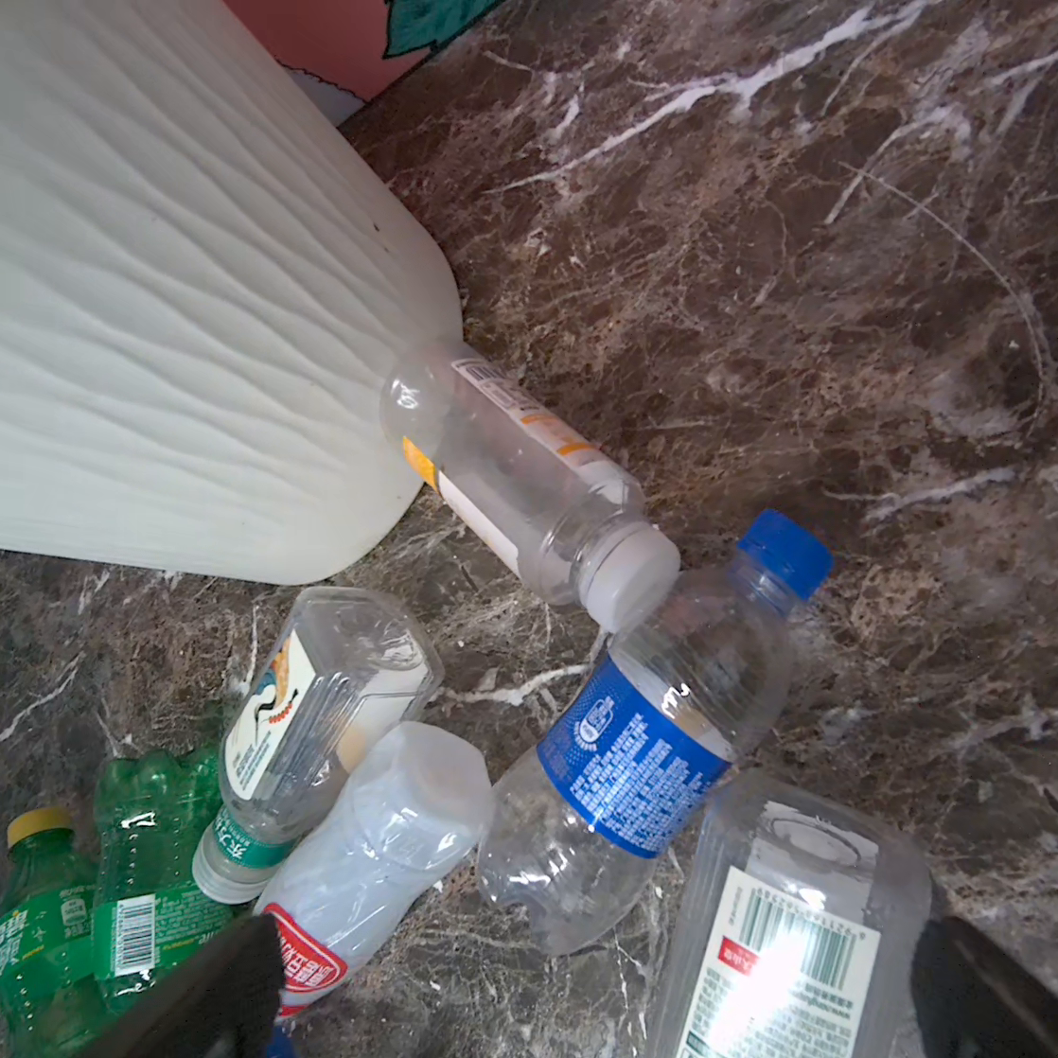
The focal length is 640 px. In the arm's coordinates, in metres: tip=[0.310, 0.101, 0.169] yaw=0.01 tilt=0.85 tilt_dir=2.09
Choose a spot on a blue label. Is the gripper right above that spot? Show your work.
Blue label: at (650, 749)
Spot straight below the gripper: (739, 870)
Offset right in the picture ≈ -0.032 m
Offset up in the picture ≈ 0.029 m
Picture right, in the arm's axes = (cos(yaw), sin(yaw)) = (cos(0.01), sin(0.01)) = (1.000, 0.010)
Picture up, in the arm's axes = (-sin(yaw), cos(yaw)) = (-0.010, 1.000)
Move = offset right · picture right + offset up · picture up = -0.032 · (1.000, 0.010) + 0.029 · (-0.010, 1.000) = (-0.032, 0.029) m
Target = tip + move = (0.310, 0.101) + (-0.032, 0.029) = (0.278, 0.130) m
Distance to move = √((-0.032)² + 0.029²) = 0.043 m
Lined up (within 0.02 m)? 0.043 ≥ 0.02, so no
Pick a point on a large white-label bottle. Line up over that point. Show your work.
Large white-label bottle: at (773, 973)
Spot straight below the gripper: (739, 870)
Offset right in the picture ≈ 0.006 m
Offset up in the picture ≈ -0.022 m
Picture right, in the arm's axes = (cos(yaw), sin(yaw)) = (cos(0.01), sin(0.01)) = (1.000, 0.010)
Picture up, in the arm's axes = (-sin(yaw), cos(yaw)) = (-0.010, 1.000)
Move = offset right · picture right + offset up · picture up = 0.006 · (1.000, 0.010) + (-0.022) · (-0.010, 1.000) = (0.006, -0.022) m
Target = tip + move = (0.310, 0.101) + (0.006, -0.022) = (0.316, 0.079) m
Distance to move = √(0.006² + (-0.022)²) = 0.023 m
Lined up before moving (within 0.02 m)? 0.023 ≥ 0.02, so no
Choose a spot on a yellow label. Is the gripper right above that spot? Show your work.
Yellow label: at (518, 471)
Spot straight below the gripper: (739, 870)
Offset right in the picture ≈ -0.082 m
Offset up in the picture ≈ 0.125 m
Picture right, in the arm's axes = (cos(yaw), sin(yaw)) = (cos(0.01), sin(0.01)) = (1.000, 0.010)
Picture up, in the arm's axes = (-sin(yaw), cos(yaw)) = (-0.010, 1.000)
Move = offset right · picture right + offset up · picture up = -0.082 · (1.000, 0.010) + 0.125 · (-0.010, 1.000) = (-0.083, 0.124) m
Target = tip + move = (0.310, 0.101) + (-0.083, 0.124) = (0.227, 0.225) m
Distance to move = √((-0.083)² + 0.124²) = 0.149 m
Lined up (within 0.02 m)? 0.149 ≥ 0.02, so no
